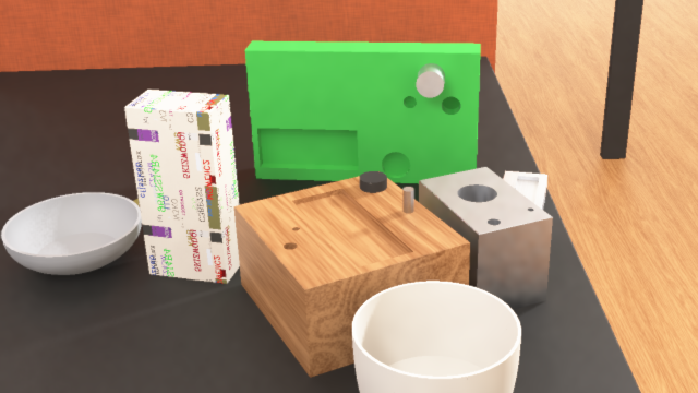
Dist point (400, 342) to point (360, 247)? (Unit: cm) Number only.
6.6

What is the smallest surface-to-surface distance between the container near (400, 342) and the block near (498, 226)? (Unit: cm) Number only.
4.2

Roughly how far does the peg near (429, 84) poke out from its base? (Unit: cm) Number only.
2.1

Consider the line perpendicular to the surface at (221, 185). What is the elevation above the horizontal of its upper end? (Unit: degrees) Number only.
1

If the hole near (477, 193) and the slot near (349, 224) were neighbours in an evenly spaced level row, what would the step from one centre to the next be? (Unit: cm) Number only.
9.8

